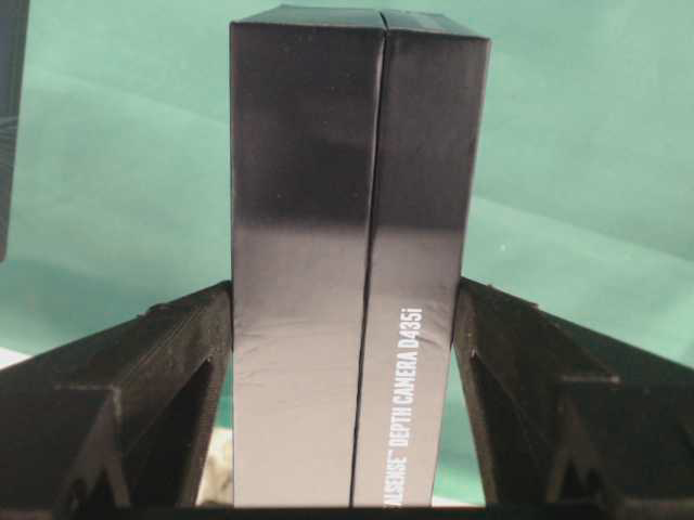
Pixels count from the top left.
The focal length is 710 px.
### Depth-wise, which is further back, the point at (157, 439) or the point at (46, 106)? Reply in plain English.
Of the point at (157, 439) and the point at (46, 106), the one farther from the camera is the point at (46, 106).

### Estimate the camera's range to the point at (47, 66). In cm, please. Reply in plain English.
The depth at the point at (47, 66) is 49 centimetres.

### What is the distance between the camera and the point at (688, 436) in cm? Reply in plain English.
The distance between the camera and the point at (688, 436) comes out to 8 centimetres.

### Estimate depth: the point at (120, 440). In cm, please. Reply in plain English.
In this image, the depth of the point at (120, 440) is roughly 9 centimetres.

### Camera-to-point at (103, 16) range in cm? Reply in plain English.
The depth at the point at (103, 16) is 47 centimetres.

